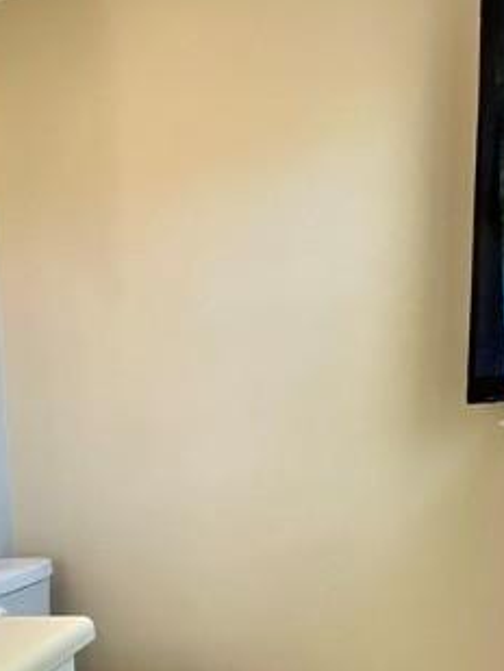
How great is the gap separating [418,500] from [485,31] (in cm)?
104

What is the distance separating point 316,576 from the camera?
1.82 meters

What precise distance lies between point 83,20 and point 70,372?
3.26ft

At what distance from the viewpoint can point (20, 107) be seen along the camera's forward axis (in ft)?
7.09

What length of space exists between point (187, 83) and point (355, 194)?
559 mm

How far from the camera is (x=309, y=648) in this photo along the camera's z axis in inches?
70.0

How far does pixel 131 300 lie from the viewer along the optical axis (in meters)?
2.01

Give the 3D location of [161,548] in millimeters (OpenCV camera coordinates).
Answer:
(-249, 602, 1868)

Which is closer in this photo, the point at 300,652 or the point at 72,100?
the point at 300,652

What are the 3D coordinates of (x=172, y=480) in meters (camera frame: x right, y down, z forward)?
(-0.22, 0.41, 1.90)

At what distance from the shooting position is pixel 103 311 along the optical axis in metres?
2.01

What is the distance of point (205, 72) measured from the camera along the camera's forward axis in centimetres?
211

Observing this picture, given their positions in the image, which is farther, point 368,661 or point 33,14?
point 33,14

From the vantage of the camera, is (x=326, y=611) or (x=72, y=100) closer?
(x=326, y=611)

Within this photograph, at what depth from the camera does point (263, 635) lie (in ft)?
5.88

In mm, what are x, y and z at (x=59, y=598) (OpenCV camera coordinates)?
(-555, 767, 1858)

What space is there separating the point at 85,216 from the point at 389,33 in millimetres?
882

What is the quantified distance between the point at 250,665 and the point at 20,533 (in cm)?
77

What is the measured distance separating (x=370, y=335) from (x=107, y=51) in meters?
1.10

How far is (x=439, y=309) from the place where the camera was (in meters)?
1.92

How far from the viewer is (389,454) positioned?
186 cm
